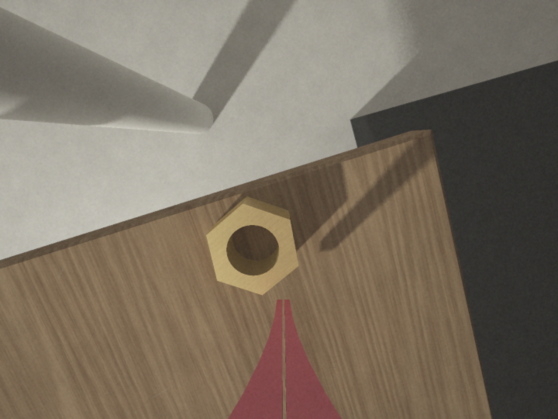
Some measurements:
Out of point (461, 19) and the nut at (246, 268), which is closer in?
the nut at (246, 268)
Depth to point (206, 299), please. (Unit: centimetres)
18.1 centimetres
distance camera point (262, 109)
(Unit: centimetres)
100.8 centimetres
